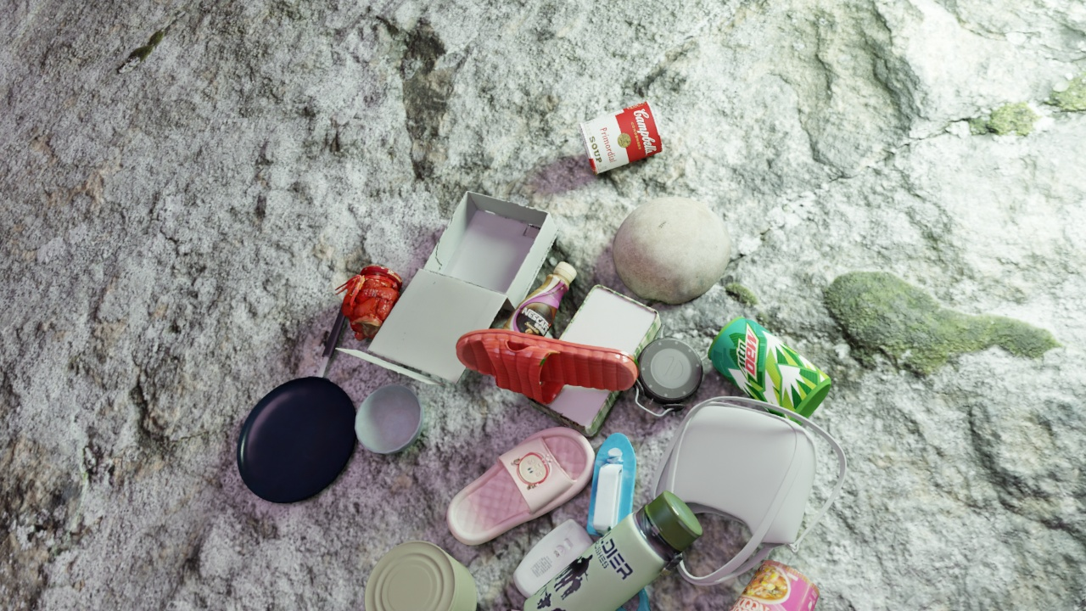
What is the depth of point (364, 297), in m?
1.181
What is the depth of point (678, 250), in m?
1.115
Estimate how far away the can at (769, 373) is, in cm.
102.1
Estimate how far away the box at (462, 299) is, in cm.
119.3
